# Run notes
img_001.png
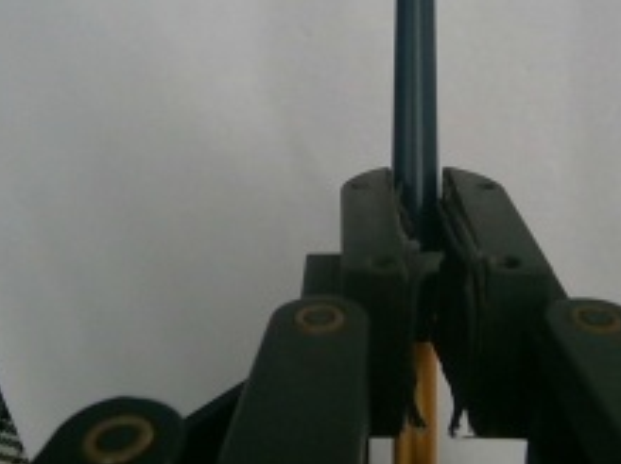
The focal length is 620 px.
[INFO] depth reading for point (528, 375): 7.5 cm.
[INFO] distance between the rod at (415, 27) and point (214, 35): 11.2 cm.
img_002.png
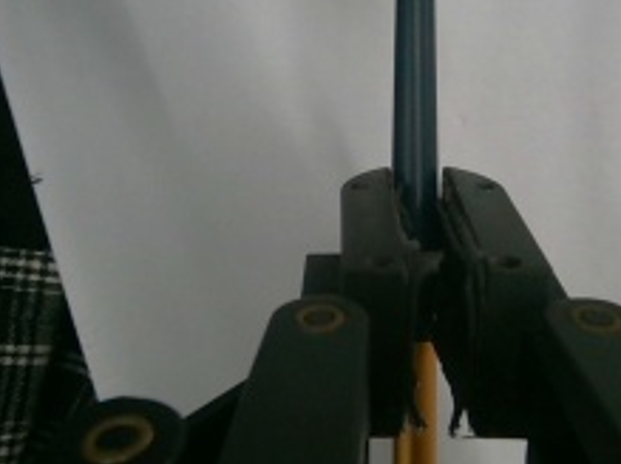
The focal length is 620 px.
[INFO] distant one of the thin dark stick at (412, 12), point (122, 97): Point (122, 97).
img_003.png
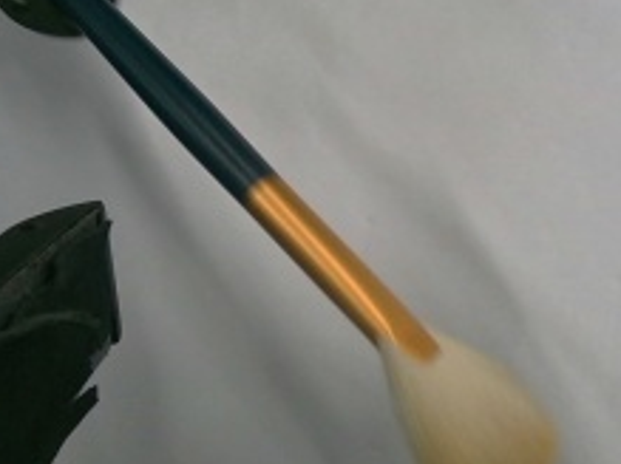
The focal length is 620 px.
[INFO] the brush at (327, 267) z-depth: 10.5 cm.
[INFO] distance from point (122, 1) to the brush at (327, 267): 12.6 cm.
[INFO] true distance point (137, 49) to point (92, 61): 8.3 cm.
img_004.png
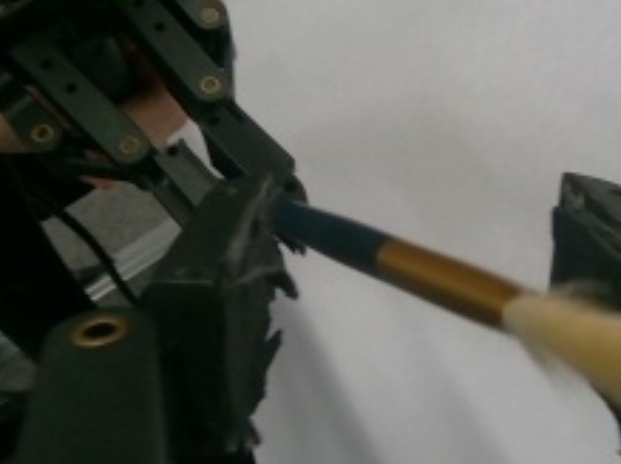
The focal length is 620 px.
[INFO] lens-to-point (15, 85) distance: 16.7 cm.
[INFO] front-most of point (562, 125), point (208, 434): Point (208, 434).
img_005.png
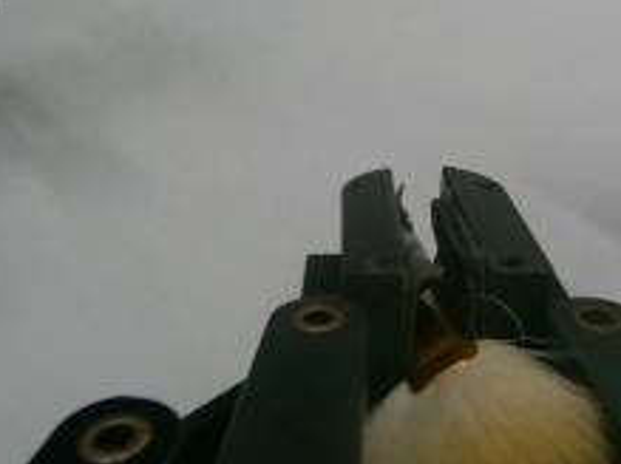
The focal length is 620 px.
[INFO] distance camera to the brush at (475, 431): 6.5 cm.
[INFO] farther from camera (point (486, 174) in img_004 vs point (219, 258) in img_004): Point (486, 174) in img_004.
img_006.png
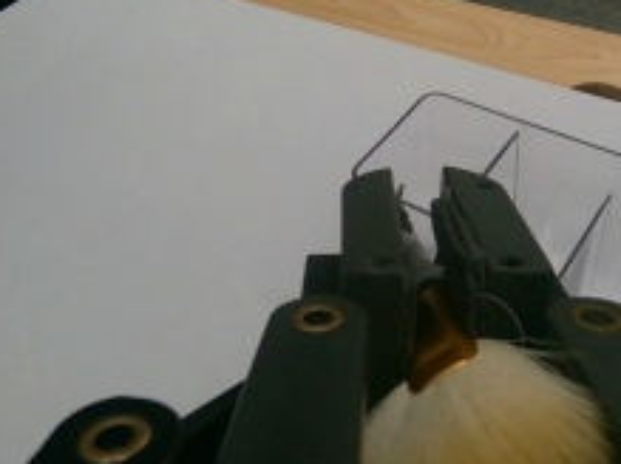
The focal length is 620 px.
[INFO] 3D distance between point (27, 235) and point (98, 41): 22.1 cm.
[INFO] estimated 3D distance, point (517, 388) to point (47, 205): 40.7 cm.
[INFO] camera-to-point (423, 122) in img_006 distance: 26.3 cm.
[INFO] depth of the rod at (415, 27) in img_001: 9.0 cm.
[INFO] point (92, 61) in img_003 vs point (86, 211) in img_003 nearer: Point (86, 211) in img_003.
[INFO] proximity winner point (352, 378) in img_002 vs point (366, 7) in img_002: Point (352, 378) in img_002.
